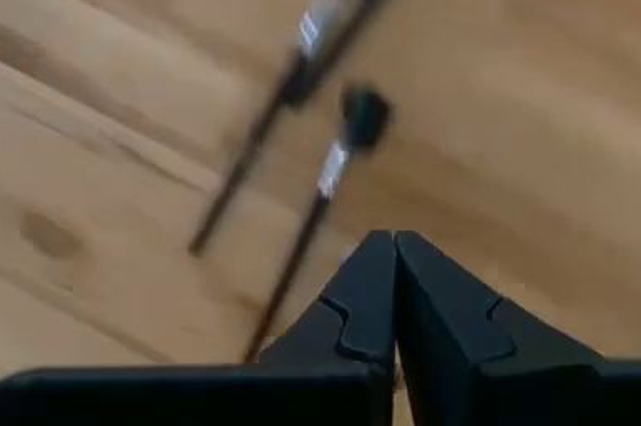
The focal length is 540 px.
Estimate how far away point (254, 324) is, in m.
0.241
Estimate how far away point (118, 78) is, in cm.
24.9
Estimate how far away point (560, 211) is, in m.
0.226
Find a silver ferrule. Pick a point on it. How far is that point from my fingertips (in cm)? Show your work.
Where the fingertips would meet: at (402, 250), depth ≈ 10.9 cm
Silver ferrule: at (341, 154), depth ≈ 23.6 cm
Forward = object depth − fingertip depth = 23.6 − 10.9 = 12.7 cm
Right of the fingertips ≈ -1.4 cm
Down from the fingertips ≈ -2.0 cm
Total distance = √(forward² + right² + down²) = √(12.7² + (-1.4)² + (-2.0)²) = 12.9 cm
